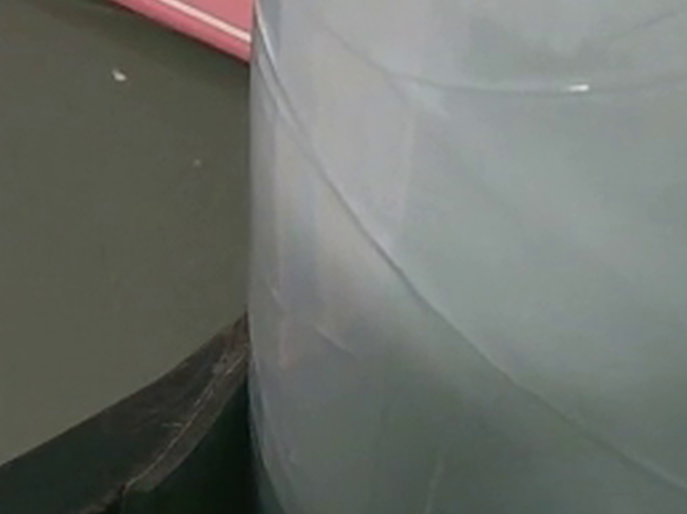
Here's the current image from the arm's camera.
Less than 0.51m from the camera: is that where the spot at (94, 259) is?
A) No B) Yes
B)
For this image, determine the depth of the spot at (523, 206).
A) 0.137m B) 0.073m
B)
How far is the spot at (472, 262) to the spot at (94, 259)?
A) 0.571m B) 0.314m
B)
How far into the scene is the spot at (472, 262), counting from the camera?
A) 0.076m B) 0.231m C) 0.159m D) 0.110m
A)
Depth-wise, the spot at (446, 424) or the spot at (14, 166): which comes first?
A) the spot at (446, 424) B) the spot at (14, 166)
A)
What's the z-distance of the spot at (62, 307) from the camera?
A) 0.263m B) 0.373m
B)
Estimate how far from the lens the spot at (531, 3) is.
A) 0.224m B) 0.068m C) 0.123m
B)
